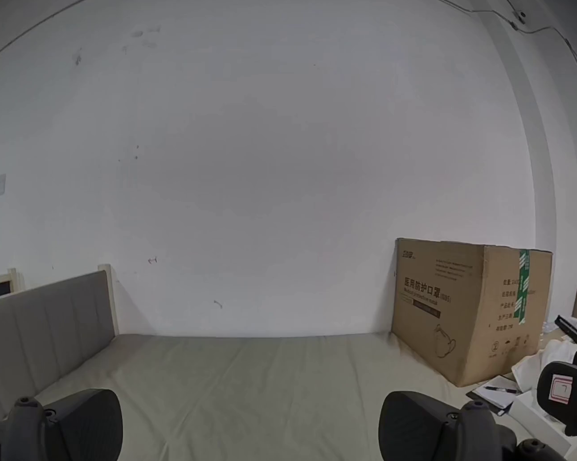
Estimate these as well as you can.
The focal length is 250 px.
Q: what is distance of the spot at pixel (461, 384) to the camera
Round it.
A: About 65 cm from the camera.
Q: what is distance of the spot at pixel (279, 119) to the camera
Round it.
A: About 122 cm from the camera.
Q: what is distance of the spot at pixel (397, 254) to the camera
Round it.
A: About 126 cm from the camera.
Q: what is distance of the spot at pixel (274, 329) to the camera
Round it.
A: About 118 cm from the camera.
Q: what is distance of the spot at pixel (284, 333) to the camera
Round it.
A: About 118 cm from the camera.
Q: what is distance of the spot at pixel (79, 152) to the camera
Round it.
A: About 109 cm from the camera.
